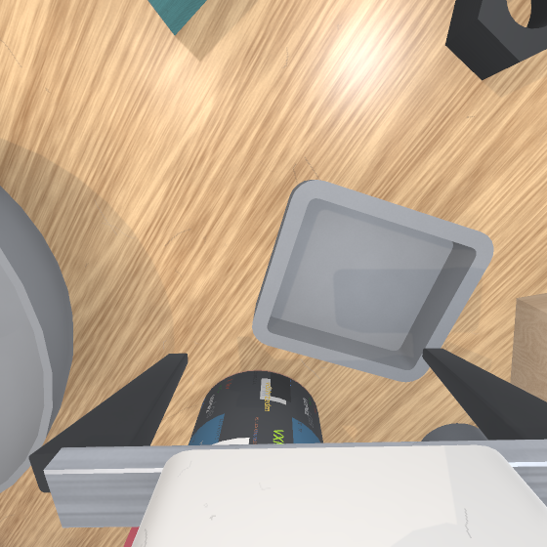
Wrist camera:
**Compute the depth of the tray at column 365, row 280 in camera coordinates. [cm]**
14.7 centimetres.

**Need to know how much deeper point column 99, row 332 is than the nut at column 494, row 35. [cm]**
6.4 centimetres.

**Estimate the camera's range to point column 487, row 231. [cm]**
14.1 centimetres.

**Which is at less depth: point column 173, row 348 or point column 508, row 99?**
Point column 508, row 99.

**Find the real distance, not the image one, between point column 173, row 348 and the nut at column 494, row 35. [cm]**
19.9 centimetres.

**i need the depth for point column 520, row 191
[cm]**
13.5 centimetres.

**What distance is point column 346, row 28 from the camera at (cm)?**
11.6 centimetres.

